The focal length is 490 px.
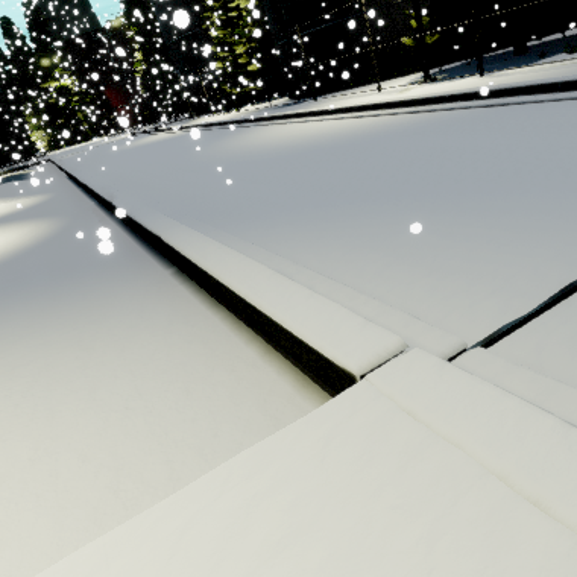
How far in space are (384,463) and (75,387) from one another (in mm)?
3231

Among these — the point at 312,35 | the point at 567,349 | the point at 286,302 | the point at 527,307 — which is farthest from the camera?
the point at 312,35

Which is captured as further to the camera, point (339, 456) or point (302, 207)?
point (302, 207)

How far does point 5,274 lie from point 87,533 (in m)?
7.58

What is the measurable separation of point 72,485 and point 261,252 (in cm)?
283

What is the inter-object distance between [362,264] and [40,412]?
287cm

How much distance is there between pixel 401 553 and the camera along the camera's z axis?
1.43 metres

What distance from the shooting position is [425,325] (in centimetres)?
294

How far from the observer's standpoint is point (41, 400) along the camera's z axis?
4197 mm

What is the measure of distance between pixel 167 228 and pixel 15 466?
3.64 meters

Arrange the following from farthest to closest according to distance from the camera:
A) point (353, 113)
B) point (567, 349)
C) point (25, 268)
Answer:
point (353, 113)
point (25, 268)
point (567, 349)

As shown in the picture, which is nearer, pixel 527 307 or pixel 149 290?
pixel 527 307

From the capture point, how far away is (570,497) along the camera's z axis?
1.37 meters

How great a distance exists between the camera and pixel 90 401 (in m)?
3.93

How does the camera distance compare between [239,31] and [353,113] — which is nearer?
[353,113]

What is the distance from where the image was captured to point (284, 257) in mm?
5028

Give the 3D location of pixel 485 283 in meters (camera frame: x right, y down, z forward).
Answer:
(1.40, -0.03, 3.32)

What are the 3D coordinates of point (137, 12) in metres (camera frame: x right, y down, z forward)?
(-2.42, -4.50, 8.56)

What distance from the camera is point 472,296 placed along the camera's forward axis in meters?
3.21

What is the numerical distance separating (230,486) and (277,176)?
7.89 meters

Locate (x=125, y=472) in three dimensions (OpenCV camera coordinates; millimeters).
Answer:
(-969, 1120, 2993)

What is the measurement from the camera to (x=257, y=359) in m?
3.76

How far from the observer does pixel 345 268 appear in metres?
4.32
